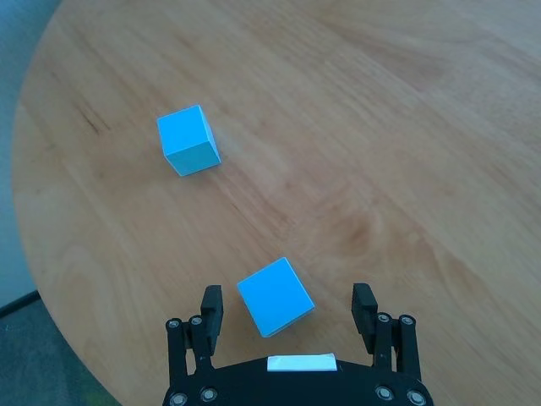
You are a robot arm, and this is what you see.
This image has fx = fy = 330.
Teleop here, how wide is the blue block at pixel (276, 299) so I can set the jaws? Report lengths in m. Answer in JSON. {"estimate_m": 0.029}
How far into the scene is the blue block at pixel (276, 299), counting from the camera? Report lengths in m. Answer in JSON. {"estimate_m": 0.168}
